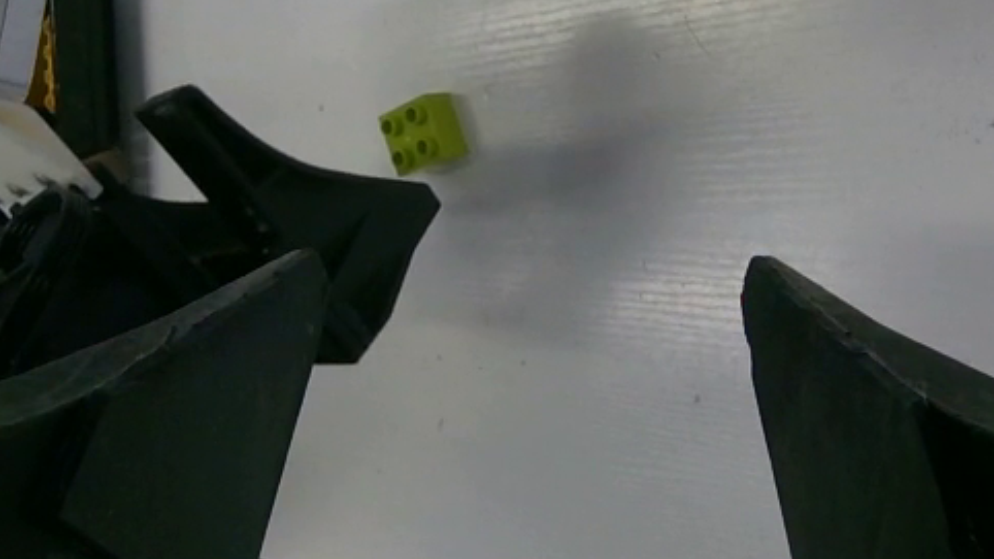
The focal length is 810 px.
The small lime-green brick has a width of 3.6 centimeters.
